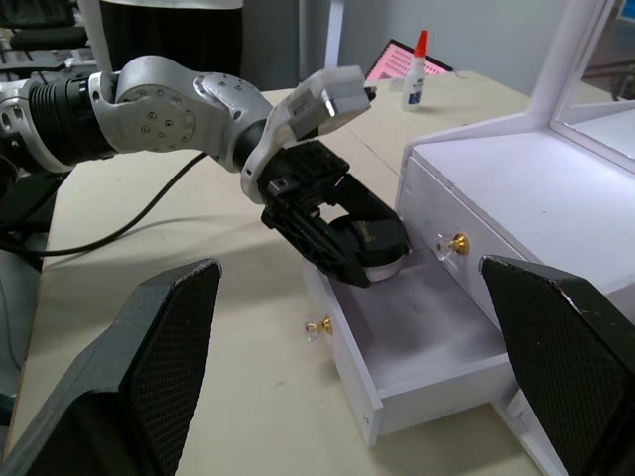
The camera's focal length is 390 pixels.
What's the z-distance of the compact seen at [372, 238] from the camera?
0.258 m.
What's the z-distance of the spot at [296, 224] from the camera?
0.245 m.
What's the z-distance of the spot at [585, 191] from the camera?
0.237 m.
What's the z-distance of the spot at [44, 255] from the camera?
0.350 m.
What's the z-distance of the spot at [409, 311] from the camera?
0.299 m.
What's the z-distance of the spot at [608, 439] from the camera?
0.062 m.
